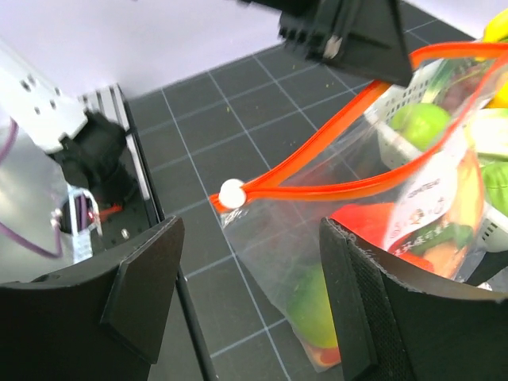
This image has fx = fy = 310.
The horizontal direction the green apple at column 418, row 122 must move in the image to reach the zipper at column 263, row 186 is left.
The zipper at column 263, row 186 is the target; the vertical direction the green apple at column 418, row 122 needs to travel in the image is down.
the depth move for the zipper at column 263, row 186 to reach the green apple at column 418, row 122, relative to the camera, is farther
